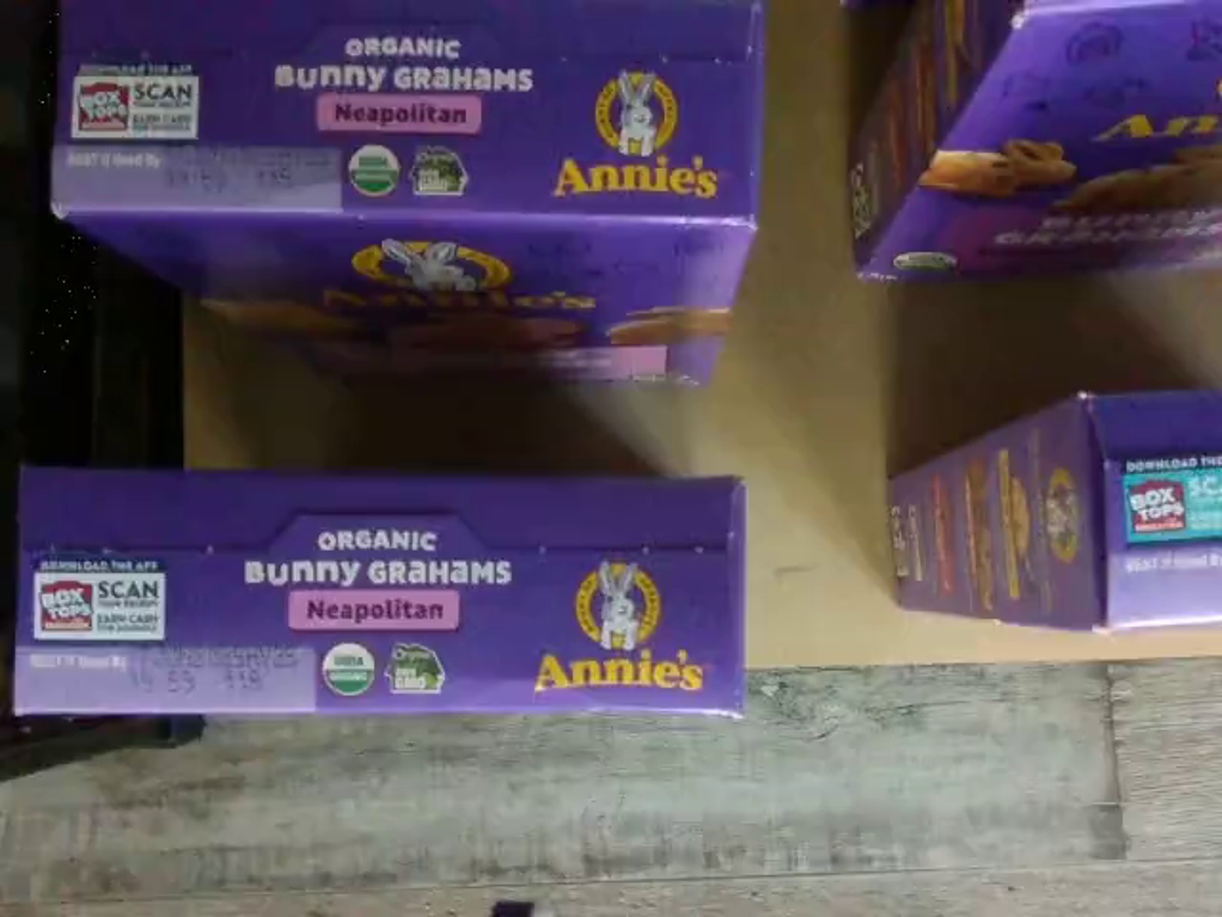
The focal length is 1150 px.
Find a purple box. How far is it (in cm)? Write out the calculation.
Pixel: (401, 186)
Edge pixels: (54, 191), (757, 191)
Size in pixels = 757 - 54 = 703 px
Actual size ≈ 13.6 cm
Depth = focal length * actual size / size in pixels = 1150 * 13.6 / 703 = 22.2 cm
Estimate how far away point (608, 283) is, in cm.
26.2
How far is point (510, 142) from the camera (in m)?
0.22
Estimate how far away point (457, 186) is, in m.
0.22
